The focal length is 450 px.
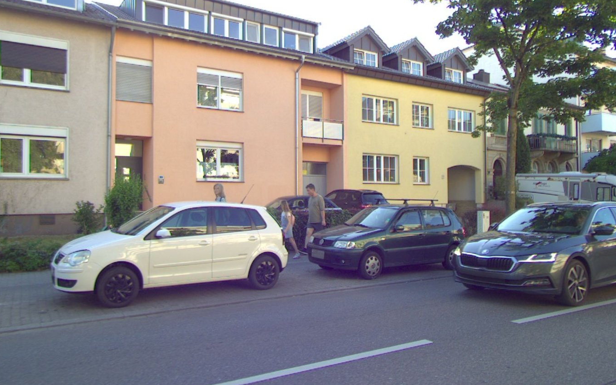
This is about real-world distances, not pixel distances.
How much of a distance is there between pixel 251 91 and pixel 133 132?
5551 mm

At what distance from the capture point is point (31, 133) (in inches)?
602

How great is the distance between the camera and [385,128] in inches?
968

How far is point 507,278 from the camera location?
714cm

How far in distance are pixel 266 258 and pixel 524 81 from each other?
1041cm

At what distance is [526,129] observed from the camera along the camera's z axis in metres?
30.9

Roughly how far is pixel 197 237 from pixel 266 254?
52.6 inches

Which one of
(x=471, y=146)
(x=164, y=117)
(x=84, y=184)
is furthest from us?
(x=471, y=146)

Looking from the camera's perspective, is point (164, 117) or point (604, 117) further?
point (604, 117)

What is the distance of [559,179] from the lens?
88.8 feet

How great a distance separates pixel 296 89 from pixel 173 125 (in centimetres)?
632

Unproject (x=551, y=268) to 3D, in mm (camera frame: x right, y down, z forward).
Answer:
(3525, 1054, 6816)

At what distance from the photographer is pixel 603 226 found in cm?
755

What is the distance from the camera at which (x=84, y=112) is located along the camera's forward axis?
16.1 m

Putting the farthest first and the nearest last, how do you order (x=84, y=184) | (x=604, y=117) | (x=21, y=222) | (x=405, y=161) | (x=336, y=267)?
1. (x=604, y=117)
2. (x=405, y=161)
3. (x=84, y=184)
4. (x=21, y=222)
5. (x=336, y=267)

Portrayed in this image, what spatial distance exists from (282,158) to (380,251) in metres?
12.4

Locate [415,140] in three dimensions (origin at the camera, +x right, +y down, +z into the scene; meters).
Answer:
(6.01, -2.80, 25.81)

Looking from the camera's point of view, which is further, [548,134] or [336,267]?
[548,134]

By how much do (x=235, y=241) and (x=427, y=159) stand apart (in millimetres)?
20762

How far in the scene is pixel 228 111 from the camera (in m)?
19.4

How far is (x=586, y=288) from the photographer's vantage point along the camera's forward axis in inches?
273

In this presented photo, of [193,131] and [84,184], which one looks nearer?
[84,184]

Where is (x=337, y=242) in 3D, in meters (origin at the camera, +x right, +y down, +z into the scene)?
(0.57, 0.95, 8.88)
